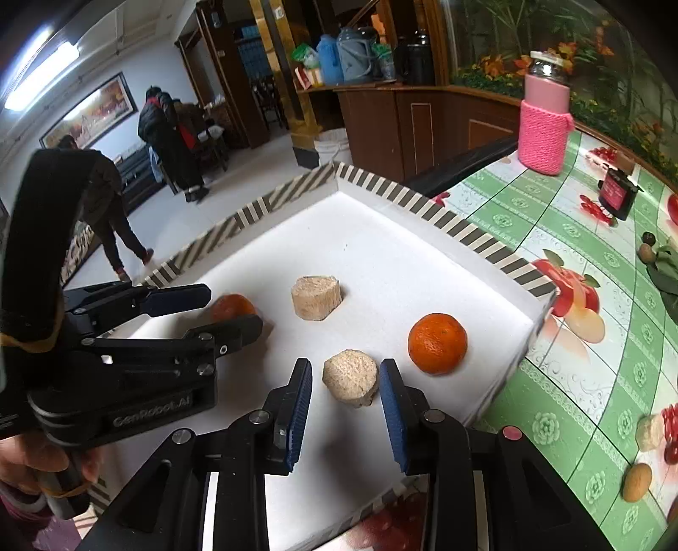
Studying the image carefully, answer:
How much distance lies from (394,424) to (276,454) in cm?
4.2

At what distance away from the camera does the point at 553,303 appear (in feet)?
0.37

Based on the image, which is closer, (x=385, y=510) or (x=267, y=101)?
(x=385, y=510)

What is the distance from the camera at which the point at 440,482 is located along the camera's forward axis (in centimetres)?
5.0

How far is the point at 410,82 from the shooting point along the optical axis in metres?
0.90

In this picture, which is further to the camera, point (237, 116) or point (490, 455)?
point (237, 116)

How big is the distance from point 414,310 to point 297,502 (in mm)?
136

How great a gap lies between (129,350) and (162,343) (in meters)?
0.02

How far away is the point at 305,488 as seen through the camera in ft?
0.37

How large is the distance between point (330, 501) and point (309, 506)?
1.2cm

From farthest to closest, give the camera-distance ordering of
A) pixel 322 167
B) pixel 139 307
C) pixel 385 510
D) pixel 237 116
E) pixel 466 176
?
pixel 237 116 → pixel 466 176 → pixel 322 167 → pixel 139 307 → pixel 385 510

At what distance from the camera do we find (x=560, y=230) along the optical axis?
0.634 feet

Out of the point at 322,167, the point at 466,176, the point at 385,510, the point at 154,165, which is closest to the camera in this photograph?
the point at 385,510

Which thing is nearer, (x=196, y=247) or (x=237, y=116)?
(x=196, y=247)

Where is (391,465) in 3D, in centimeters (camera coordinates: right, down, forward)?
(2.6, 8.4, 11.4)

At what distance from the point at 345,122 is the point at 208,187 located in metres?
1.88

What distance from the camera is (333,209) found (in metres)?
0.24

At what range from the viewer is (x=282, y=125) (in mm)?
3305

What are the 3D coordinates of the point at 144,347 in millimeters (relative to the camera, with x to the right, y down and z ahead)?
(-85, 20, 88)

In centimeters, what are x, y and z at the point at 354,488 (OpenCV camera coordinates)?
(0.7, 9.5, 10.9)

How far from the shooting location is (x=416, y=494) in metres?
0.11

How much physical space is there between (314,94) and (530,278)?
1.94 m

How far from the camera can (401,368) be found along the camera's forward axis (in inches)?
5.71
